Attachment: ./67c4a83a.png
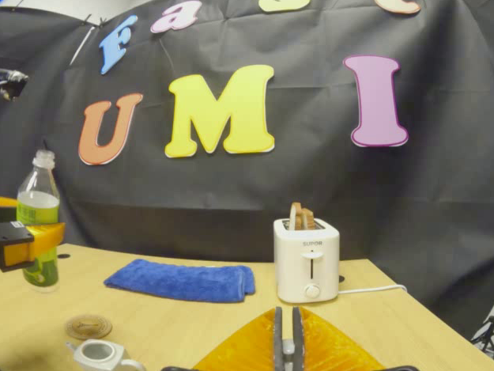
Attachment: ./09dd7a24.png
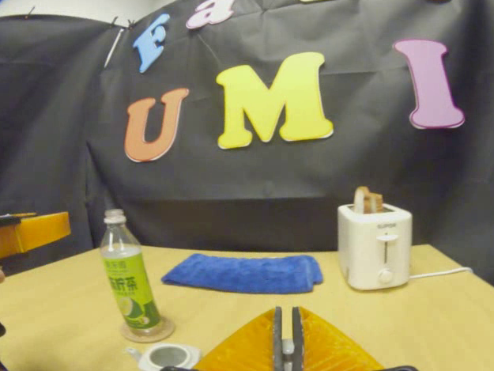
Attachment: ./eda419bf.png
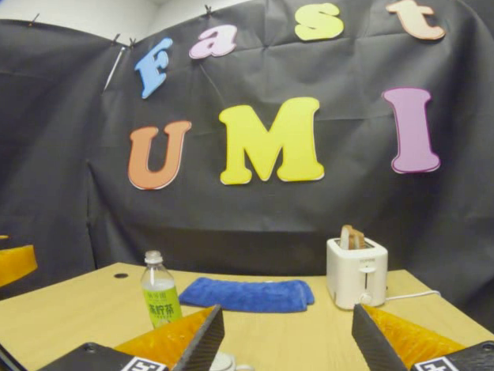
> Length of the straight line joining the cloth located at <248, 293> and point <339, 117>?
Around 681 mm
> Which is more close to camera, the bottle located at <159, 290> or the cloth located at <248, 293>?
The bottle
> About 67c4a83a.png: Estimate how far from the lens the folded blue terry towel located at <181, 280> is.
Around 595 mm
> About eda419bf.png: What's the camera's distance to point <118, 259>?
Around 1105 mm
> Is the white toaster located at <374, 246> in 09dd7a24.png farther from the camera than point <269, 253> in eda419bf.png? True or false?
False
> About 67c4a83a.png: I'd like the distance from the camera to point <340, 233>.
Around 708 mm
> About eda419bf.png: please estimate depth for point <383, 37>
Around 740 mm
